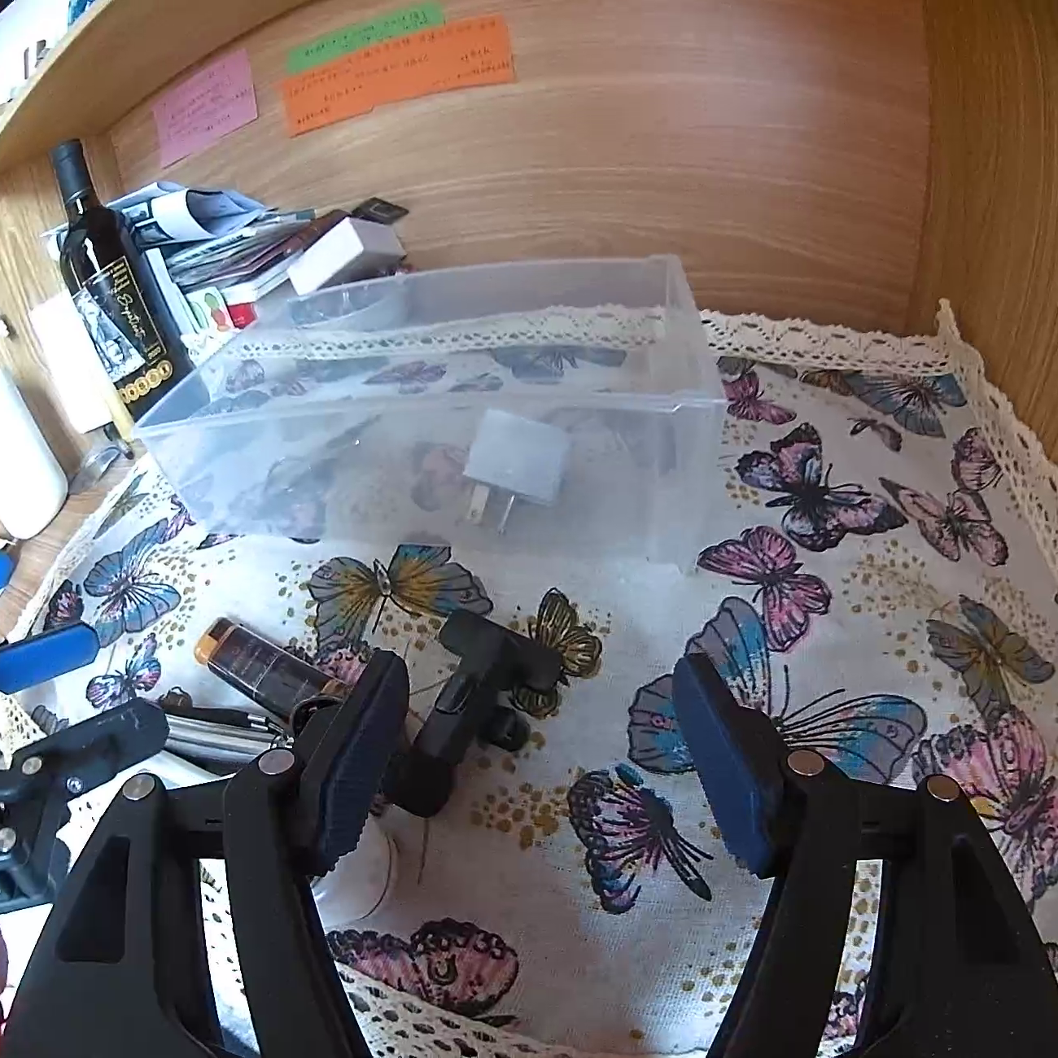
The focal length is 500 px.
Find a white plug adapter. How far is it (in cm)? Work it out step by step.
Location: (515, 456)
Endpoints: (468, 460), (558, 488)
Apparent span = sqrt((558 - 468)^2 + (488 - 460)^2) = 94 px
True span ≈ 3.2 cm
Depth = focal length * true span / apparent span = 500 * 3.2 / 94 = 17.0 cm
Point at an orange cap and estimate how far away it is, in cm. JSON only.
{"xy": [212, 640], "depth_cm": 17.0}
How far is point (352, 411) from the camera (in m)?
0.16
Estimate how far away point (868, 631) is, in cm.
14.9
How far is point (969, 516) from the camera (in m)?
0.18
